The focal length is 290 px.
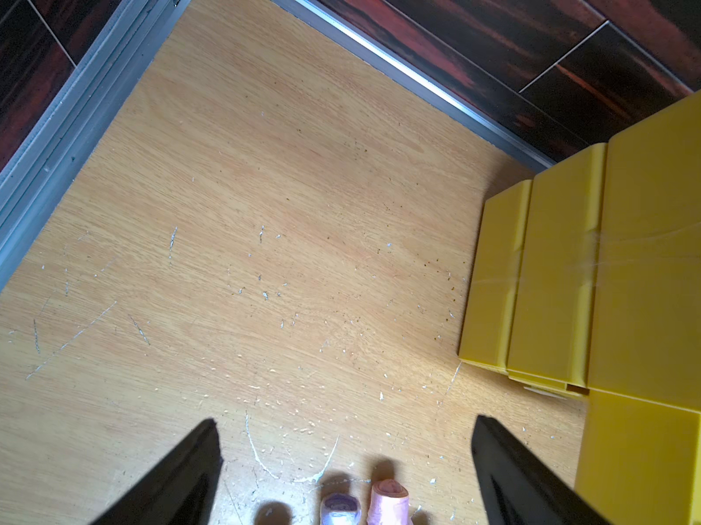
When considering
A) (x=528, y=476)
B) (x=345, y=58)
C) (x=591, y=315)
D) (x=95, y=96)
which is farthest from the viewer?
(x=345, y=58)

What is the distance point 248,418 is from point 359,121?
0.342m

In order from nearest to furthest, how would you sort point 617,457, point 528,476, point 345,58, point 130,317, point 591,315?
point 528,476 → point 617,457 → point 591,315 → point 130,317 → point 345,58

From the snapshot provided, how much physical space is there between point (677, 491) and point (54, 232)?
48.0cm

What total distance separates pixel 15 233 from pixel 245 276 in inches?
7.94

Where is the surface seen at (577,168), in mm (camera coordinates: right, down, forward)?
(212, -83, 283)

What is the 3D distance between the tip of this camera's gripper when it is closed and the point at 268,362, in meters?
0.225

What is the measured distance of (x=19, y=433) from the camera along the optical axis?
9.21 inches

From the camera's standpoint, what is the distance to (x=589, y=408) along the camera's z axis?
213 millimetres

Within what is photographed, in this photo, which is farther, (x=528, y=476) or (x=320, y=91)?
(x=320, y=91)

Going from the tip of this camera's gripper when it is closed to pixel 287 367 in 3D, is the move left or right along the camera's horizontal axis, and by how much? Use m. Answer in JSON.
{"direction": "left", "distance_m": 0.064}

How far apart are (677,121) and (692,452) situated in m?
0.207

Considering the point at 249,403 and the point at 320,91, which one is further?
the point at 320,91

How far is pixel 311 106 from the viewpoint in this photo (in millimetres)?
359

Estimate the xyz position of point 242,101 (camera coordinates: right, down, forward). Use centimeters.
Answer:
(-12.3, -17.2, 33.4)

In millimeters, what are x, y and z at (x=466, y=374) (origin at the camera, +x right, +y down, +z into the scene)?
(142, 129, 367)

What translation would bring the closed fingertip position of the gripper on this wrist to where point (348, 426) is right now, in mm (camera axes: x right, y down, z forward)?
(0, 113, 219)

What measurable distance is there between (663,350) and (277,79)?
41.2 centimetres

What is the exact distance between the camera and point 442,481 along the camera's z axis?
337mm

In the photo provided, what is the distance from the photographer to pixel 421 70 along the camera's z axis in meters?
0.410

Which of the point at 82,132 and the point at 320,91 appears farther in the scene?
the point at 320,91

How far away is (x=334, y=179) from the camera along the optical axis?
0.353 meters

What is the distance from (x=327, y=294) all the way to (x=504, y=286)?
0.192 metres

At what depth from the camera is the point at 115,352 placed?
0.262 meters

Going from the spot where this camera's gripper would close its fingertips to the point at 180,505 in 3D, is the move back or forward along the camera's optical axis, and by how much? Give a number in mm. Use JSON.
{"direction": "back", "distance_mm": 23}

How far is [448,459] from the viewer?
0.343 m

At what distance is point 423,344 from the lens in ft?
1.165
